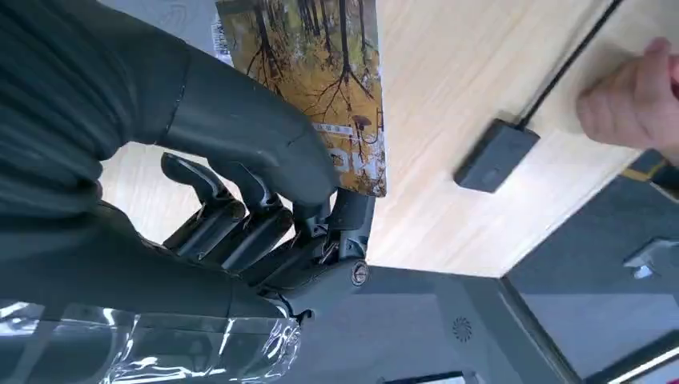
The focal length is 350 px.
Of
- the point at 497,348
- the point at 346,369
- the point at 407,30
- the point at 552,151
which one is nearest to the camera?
the point at 407,30

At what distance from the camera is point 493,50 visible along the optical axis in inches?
9.99

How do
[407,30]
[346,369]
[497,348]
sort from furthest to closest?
[346,369]
[497,348]
[407,30]

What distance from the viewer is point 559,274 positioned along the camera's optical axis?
100.20 inches

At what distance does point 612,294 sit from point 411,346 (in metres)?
2.059

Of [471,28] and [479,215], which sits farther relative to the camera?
[479,215]

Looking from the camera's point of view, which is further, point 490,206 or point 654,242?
point 654,242

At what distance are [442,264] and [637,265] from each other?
3.394 meters

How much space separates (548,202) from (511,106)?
0.175m

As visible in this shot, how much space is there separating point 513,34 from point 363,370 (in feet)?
9.495

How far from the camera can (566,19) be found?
0.835 feet

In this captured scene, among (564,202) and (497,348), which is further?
(497,348)

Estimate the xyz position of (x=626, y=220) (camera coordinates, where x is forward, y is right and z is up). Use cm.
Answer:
(228.3, 190.7, -17.2)

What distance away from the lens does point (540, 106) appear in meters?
0.304

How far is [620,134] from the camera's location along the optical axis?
29.2 cm

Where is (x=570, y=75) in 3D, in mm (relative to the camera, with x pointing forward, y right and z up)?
(291, 196, 101)

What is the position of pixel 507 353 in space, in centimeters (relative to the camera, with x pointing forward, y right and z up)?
(116.4, 56.6, -53.9)

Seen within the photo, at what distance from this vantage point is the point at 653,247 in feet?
8.673

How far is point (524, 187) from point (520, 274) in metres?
2.297

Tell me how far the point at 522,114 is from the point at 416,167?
10.4 cm

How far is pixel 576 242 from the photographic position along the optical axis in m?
2.284

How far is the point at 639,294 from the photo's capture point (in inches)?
134.11

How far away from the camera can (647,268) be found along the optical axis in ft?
9.567
